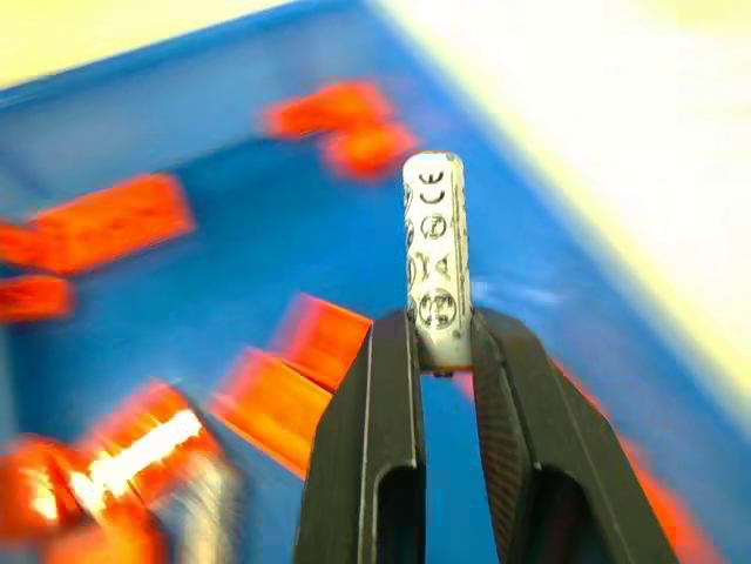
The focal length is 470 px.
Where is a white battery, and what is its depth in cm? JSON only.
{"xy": [434, 262], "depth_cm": 9.9}
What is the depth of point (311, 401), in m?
0.17
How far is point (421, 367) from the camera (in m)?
0.09
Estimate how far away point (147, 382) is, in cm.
18.4
